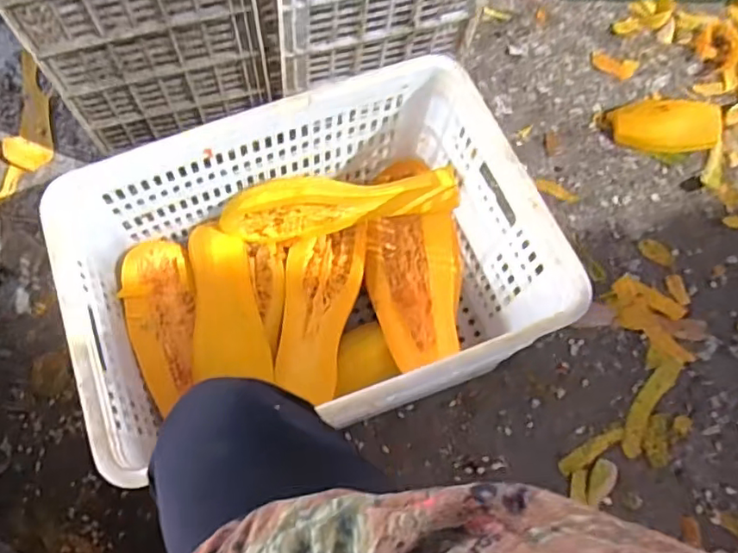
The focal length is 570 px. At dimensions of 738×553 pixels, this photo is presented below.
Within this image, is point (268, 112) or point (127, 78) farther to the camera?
point (127, 78)

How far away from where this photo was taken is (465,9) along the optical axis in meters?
0.805

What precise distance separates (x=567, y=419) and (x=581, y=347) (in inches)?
4.28

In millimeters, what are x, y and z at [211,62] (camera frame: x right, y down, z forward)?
(-220, -298, 766)

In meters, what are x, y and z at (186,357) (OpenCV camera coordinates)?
(-0.262, 0.116, 0.788)

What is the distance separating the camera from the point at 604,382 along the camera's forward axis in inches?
34.94

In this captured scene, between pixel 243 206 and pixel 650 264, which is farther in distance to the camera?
pixel 650 264

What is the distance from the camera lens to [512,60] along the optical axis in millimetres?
1058

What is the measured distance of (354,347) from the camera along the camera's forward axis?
2.626 ft

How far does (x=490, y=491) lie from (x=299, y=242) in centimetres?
64.7

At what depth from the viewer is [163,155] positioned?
0.645m

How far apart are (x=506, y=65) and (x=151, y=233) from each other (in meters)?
0.692

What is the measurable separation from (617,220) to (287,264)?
0.536 m

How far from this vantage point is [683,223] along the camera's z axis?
0.988 m

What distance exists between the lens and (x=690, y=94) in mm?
1063

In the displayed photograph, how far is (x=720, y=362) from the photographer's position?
0.913 meters

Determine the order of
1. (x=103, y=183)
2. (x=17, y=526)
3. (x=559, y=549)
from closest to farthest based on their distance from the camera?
(x=559, y=549) → (x=103, y=183) → (x=17, y=526)

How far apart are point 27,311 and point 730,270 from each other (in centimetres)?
109.4

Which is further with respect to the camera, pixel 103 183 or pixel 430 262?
pixel 430 262

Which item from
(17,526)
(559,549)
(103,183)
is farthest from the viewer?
(17,526)

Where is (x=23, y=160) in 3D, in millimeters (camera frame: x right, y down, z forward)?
(-592, -199, 903)

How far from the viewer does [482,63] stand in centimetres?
105.0

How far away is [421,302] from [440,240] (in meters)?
0.092
